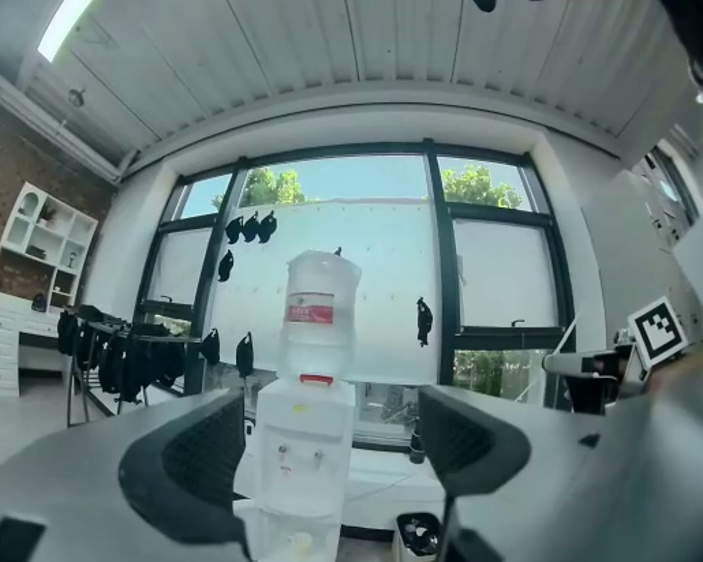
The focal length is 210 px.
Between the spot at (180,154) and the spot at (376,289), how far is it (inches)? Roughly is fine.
Straight line: 98 inches.

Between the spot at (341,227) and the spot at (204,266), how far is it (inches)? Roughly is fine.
Straight line: 46 inches.

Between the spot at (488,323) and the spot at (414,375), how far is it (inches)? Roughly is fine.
Straight line: 21 inches.

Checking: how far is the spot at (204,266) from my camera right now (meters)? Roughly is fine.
Somewhere near 1.45 meters.

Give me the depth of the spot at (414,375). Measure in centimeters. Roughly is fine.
The spot at (414,375) sits about 114 centimeters away.

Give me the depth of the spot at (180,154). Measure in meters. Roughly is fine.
It's about 1.62 meters away.

